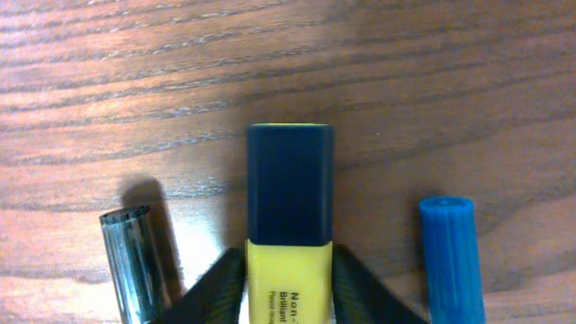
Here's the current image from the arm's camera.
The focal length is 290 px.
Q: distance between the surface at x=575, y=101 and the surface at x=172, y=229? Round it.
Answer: I'd say 14 centimetres.
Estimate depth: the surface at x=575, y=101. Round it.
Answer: Around 9 centimetres.
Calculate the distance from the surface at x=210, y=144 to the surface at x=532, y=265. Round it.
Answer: About 11 centimetres apart.
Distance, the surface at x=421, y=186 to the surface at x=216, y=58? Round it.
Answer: Around 8 centimetres, point to point.
